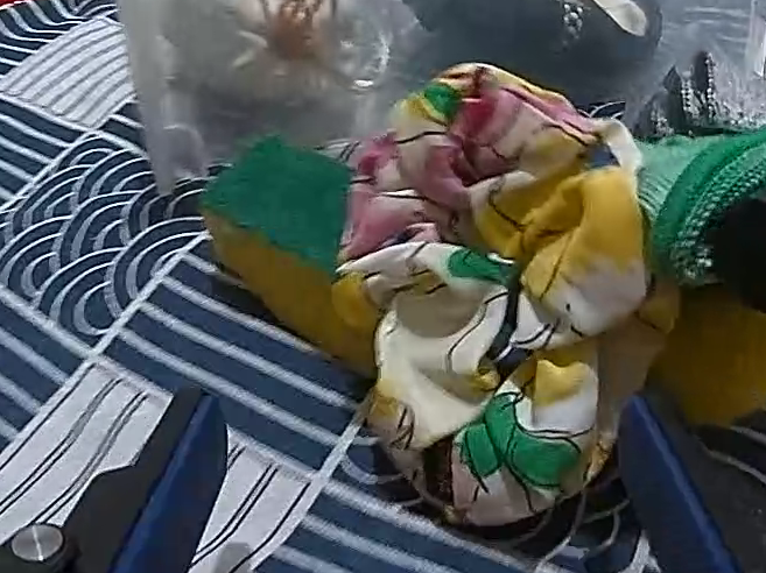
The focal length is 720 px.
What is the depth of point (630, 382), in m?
0.128
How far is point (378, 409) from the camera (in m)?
0.143
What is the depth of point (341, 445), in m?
0.163
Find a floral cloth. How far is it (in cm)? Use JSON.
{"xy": [492, 246], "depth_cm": 13.4}
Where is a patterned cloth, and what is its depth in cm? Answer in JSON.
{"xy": [0, 303], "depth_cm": 18.7}
